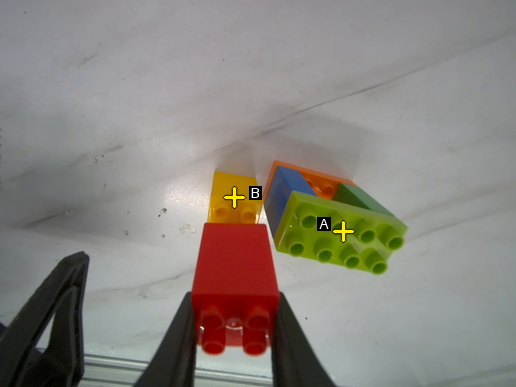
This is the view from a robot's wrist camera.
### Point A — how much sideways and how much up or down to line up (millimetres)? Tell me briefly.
55 millimeters to the right and 19 millimeters up to line up with point A.

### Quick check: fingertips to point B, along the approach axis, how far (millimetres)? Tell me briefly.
Roughly 48 millimeters.

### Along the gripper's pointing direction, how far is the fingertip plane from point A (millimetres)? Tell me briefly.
Still 26 millimeters.

